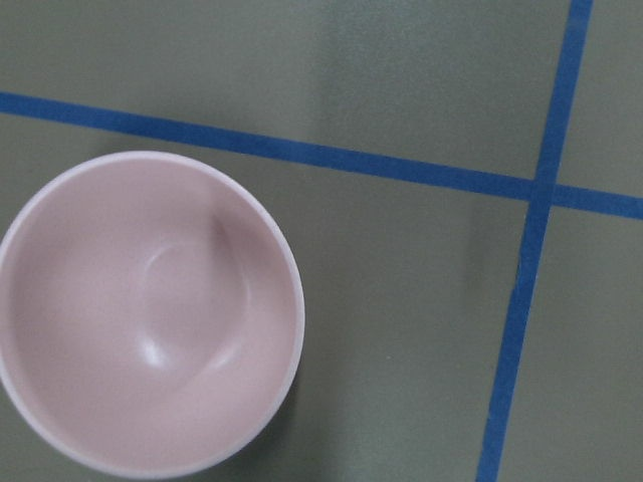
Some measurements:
Find the distance between pixel [545, 117] and the camera. (Unit: inches) Answer: 9 in
How much distance lies between pixel [243, 436] and pixel [461, 19], point to point (inches)? Answer: 8 in
How far into the scene is pixel [626, 169], counting from the camera (inches)? Answer: 9 in
What distance separates pixel [461, 19] from the camera (inches)? Answer: 9 in
